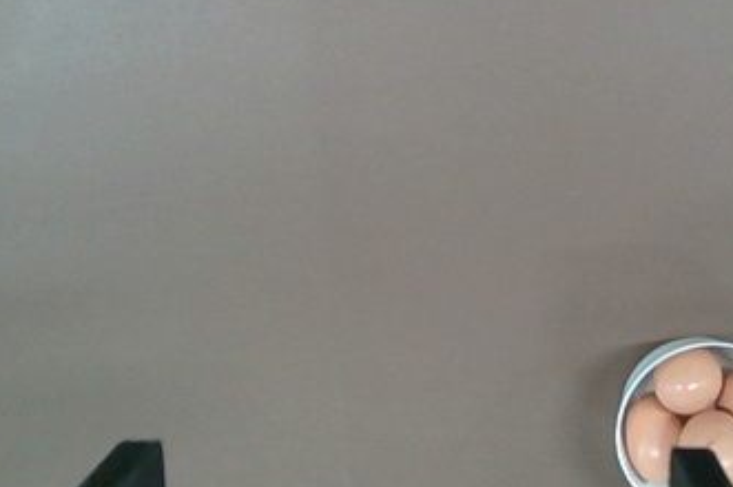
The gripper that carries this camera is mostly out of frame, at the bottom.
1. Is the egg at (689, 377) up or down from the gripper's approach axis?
Down
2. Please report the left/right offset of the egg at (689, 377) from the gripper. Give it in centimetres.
14.0 centimetres to the right
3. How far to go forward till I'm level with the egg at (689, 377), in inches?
About 13.5 inches
